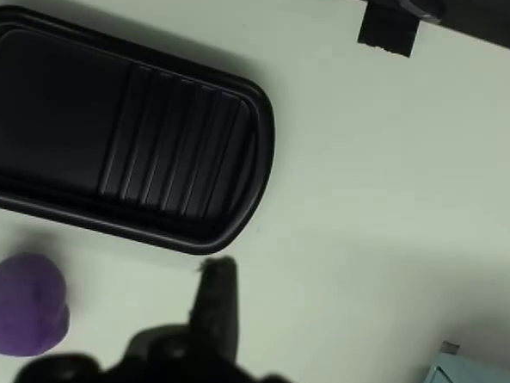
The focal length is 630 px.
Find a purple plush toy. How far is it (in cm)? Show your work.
Position in the image: (22, 318)
Edges: (23, 253), (23, 355)
Apparent span = 355 - 253 = 102 px
True span: about 8.0 cm
Depth = focal length * true span / apparent span = 630 * 8.0 / 102 = 49.4 cm
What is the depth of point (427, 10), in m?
0.50
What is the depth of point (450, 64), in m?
0.56
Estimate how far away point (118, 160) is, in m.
0.52
